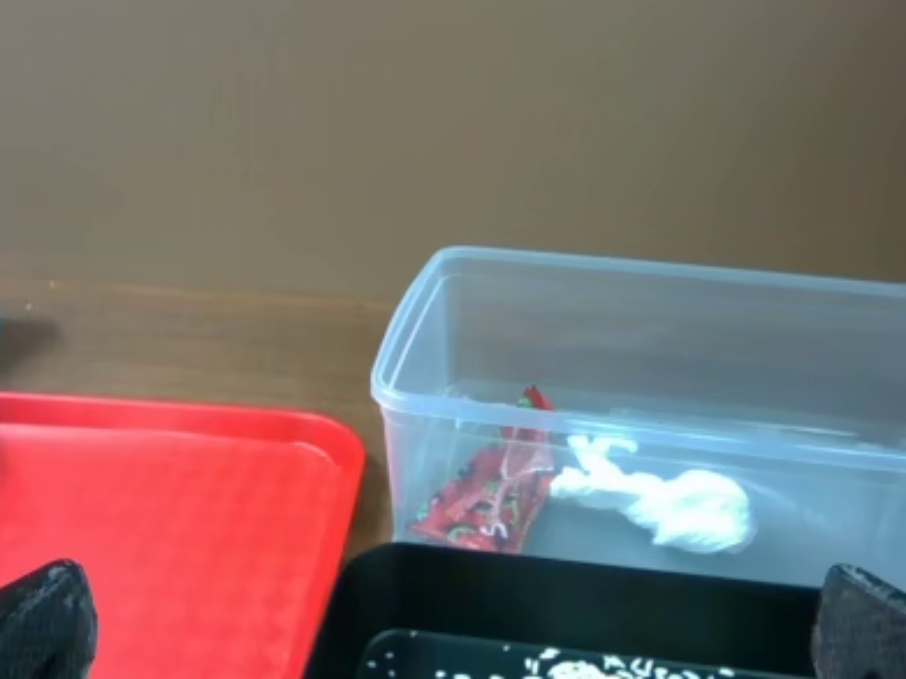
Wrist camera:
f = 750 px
Operator: I'm teleoperating. How do I nudge the gripper in its own frame to get to the black tray at 432,606?
Robot: Left by 0.4 in; down by 6.6 in; forward by 6.6 in
